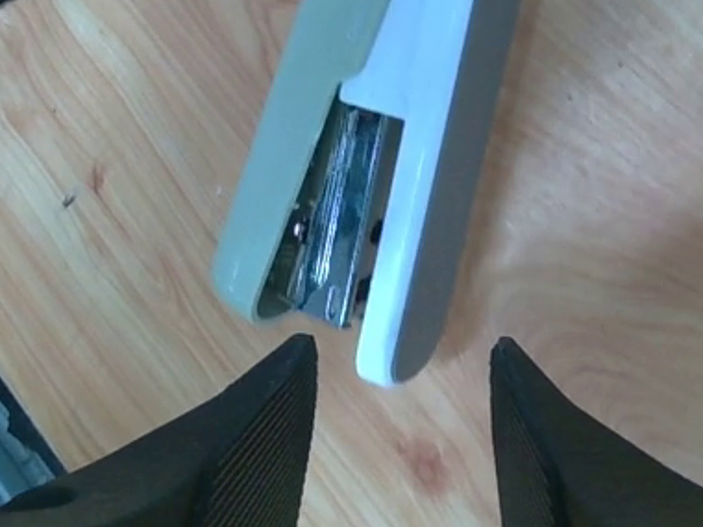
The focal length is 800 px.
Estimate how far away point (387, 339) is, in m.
0.175
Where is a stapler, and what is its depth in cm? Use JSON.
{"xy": [345, 233], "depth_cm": 18.1}
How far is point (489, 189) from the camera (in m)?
0.191
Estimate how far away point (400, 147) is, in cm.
16.7
